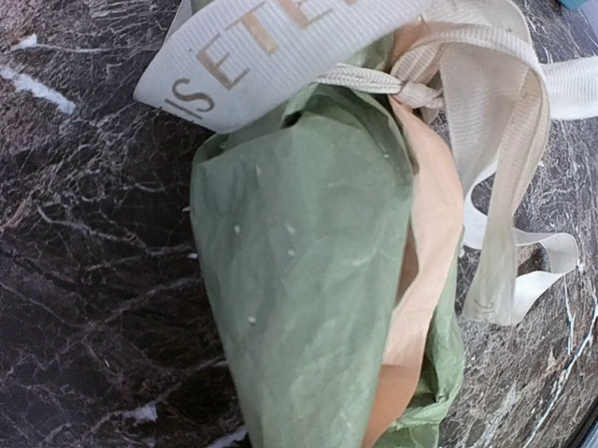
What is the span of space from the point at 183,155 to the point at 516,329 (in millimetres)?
181

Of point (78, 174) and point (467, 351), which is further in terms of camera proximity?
point (467, 351)

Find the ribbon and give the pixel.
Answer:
[272,48]

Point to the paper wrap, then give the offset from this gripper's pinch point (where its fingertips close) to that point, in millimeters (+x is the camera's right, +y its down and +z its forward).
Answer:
[299,281], offset (-1, -46, -46)

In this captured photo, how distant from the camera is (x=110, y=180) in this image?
0.09 m

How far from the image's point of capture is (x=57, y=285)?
7.9 cm

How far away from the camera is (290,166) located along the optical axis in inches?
1.95

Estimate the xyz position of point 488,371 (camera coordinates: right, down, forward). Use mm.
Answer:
(100, 75, 130)

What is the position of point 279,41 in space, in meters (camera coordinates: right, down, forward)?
(-0.002, -0.029, 0.046)

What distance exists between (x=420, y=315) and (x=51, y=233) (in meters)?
0.10

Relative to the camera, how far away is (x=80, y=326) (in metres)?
0.08

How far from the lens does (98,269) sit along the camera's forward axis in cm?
8.4

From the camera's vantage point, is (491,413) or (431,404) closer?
(431,404)

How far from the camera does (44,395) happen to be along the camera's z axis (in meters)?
0.07

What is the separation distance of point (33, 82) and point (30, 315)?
0.08 metres

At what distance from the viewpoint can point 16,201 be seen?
0.249ft

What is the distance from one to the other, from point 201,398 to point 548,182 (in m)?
0.23

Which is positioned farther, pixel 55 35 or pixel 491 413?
pixel 491 413

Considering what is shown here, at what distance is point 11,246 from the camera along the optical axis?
74 millimetres
